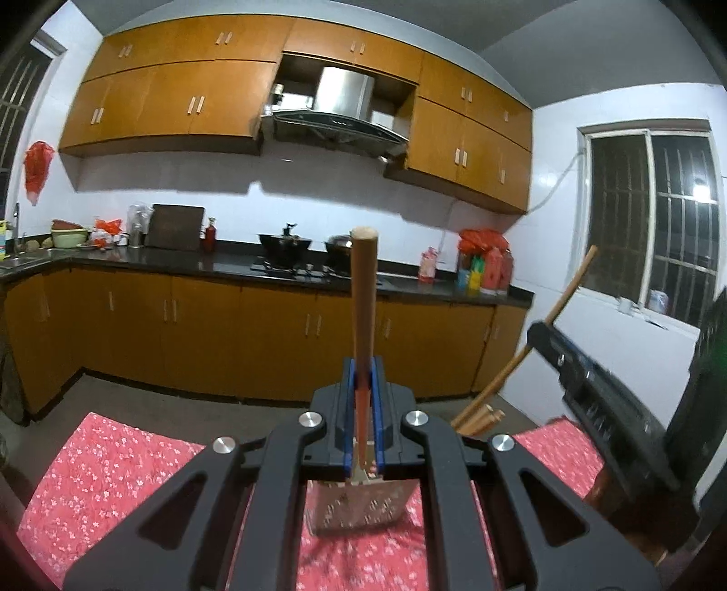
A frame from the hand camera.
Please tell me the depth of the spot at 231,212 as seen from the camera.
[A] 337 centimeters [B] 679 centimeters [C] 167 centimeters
[C]
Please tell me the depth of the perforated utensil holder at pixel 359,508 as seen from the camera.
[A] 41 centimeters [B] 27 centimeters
[B]
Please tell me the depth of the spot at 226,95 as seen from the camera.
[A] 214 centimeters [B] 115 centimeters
[B]
